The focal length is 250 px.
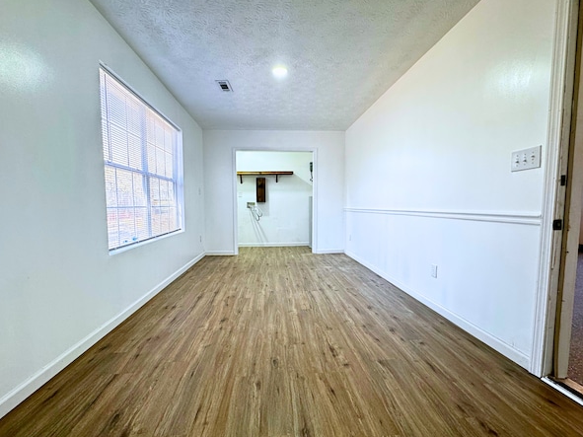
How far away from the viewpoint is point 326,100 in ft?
11.4

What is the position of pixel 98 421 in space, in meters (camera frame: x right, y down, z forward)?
(-0.85, 0.89, 1.04)

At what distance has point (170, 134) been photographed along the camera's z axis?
3428 mm

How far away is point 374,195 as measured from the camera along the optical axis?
365 centimetres

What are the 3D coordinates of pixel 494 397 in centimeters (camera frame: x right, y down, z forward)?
(100, 88, 124)

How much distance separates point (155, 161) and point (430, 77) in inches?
117

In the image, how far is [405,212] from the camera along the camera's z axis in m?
2.79

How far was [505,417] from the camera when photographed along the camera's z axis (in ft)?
3.67

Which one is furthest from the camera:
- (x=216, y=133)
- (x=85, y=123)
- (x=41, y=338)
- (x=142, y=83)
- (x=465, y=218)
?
(x=216, y=133)

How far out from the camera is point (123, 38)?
6.97ft

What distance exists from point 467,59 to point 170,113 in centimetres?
314

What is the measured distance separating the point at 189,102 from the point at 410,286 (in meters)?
3.64

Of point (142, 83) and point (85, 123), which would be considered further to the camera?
point (142, 83)

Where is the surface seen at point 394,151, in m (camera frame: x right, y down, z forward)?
(1.21, -0.80, 3.05)

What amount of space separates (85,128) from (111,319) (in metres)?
1.40

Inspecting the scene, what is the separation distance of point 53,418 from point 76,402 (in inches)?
3.9

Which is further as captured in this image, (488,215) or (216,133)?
(216,133)

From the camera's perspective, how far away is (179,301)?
249 centimetres

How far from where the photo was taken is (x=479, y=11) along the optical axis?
6.00 feet

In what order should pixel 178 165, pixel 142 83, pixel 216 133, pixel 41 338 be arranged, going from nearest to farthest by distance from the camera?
pixel 41 338 → pixel 142 83 → pixel 178 165 → pixel 216 133

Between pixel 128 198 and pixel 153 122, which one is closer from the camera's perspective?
pixel 128 198

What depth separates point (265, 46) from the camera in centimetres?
227

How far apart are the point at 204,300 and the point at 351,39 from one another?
9.11 feet
